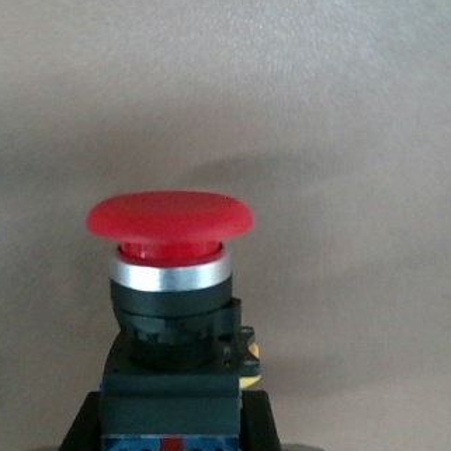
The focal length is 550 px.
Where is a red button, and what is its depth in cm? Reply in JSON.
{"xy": [158, 226], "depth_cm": 12.5}
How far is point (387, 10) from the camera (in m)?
0.155
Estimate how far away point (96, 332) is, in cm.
17.7
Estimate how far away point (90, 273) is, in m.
0.173
